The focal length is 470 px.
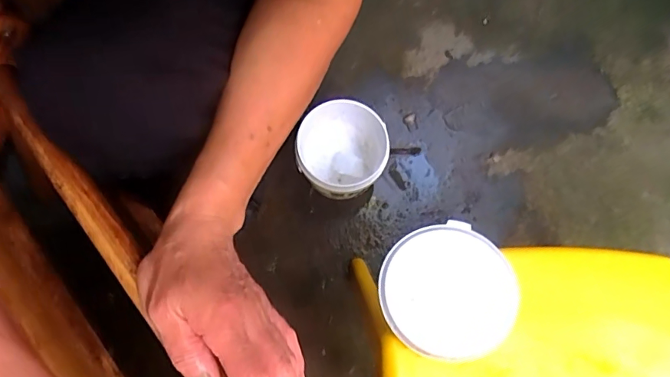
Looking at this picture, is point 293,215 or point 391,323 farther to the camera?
point 293,215

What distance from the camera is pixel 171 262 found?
0.994 ft

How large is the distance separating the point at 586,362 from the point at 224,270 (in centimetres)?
34.7

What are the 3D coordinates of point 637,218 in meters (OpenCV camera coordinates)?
(0.469, 0.047, 0.725)

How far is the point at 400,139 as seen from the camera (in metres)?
0.76

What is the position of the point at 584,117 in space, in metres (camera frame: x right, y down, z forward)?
(0.407, -0.116, 0.762)

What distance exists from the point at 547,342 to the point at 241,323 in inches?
12.18

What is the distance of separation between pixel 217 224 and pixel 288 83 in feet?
0.39

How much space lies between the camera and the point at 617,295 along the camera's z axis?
446 millimetres

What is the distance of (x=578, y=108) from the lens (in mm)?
766

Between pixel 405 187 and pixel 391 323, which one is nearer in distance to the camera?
pixel 391 323

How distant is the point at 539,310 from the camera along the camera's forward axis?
45.6 centimetres

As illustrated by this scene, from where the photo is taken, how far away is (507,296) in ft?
1.41

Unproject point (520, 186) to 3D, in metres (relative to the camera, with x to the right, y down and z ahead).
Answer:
(0.293, -0.003, 0.738)

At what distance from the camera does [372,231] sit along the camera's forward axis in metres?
0.71

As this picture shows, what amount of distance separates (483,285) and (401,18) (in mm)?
528

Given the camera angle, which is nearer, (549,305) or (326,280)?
(549,305)

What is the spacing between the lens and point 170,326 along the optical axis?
11.33 inches

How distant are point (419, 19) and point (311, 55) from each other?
0.51 meters

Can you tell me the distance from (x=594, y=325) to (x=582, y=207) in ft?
1.12

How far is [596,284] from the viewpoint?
454mm

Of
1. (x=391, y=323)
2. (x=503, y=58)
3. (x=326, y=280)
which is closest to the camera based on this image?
(x=391, y=323)

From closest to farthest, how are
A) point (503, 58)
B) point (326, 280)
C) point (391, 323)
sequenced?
point (391, 323) → point (326, 280) → point (503, 58)
